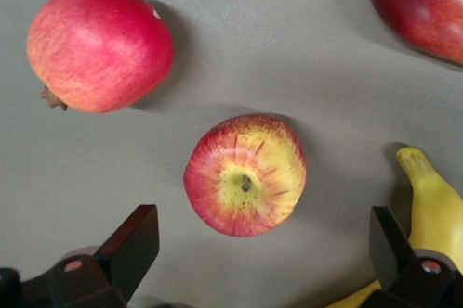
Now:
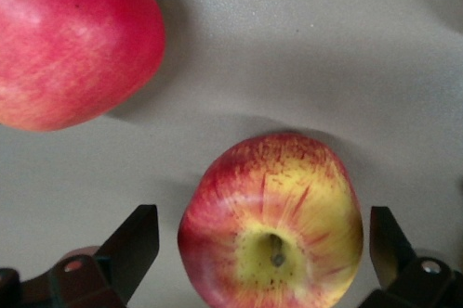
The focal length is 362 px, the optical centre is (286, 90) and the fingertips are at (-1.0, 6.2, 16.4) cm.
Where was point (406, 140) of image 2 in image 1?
[343, 120]
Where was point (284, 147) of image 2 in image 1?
[251, 120]
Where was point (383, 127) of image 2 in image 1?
[326, 111]
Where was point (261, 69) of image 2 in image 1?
[240, 72]
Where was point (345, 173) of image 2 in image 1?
[295, 139]
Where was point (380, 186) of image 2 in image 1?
[327, 153]
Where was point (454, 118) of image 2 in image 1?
[375, 103]
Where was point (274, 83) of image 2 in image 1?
[249, 82]
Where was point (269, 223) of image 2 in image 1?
[239, 163]
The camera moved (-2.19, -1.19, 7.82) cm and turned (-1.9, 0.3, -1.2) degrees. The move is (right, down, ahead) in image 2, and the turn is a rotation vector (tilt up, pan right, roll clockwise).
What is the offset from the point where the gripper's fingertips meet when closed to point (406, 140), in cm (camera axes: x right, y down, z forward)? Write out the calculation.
In image 1: (343, 120)
Lens distortion: small
Without the rotation = (343, 120) rotated by (1.9, -0.3, 1.2) degrees = (340, 109)
Disparity in x = 340 - 406 = -66 px
Pixels from centre = 340 - 286 = 54 px
Depth = (focal length * move right - pixels from centre * move ahead) / disparity = (362 * (-2.19) - 54 * 7.82) / (-66) = (-792.78 - 422.28) / (-66) = -1215.06 / (-66) = 18.4 cm
Right of the camera = (x - centre x) * depth / focal length = (406 - 286) * 18.4 / 362 = 6.1 cm
Down from the camera = (y - centre y) * depth / focal length = (140 - 90) * 18.4 / 362 = 2.5 cm
Offset = (right, down, depth) - fingertips = (6.1, 2.5, 18.4) - (-1.0, 6.2, 16.4) = (7.1, -3.7, 2.0) cm
If I closed now, would that point be between the fingertips? no
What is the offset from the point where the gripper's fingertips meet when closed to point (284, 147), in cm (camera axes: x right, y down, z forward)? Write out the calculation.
In image 1: (251, 120)
Lens distortion: small
Without the rotation = (251, 120) rotated by (1.9, -0.3, 1.2) degrees = (249, 107)
Disparity in y = 107 - 147 = -40 px
Pixels from centre = 107 - 90 = 17 px
Depth = (focal length * move down - pixels from centre * move ahead) / disparity = (362 * (-1.19) - 17 * 7.82) / (-40) = (-430.78 - 132.94) / (-40) = -563.72 / (-40) = 14.1 cm
Right of the camera = (x - centre x) * depth / focal length = (284 - 286) * 14.1 / 362 = -0.1 cm
Down from the camera = (y - centre y) * depth / focal length = (147 - 90) * 14.1 / 362 = 2.2 cm
Offset = (right, down, depth) - fingertips = (-0.1, 2.2, 14.1) - (-1.0, 6.2, 16.4) = (0.9, -4.0, -2.3) cm
If I closed now, would that point be between the fingertips? no
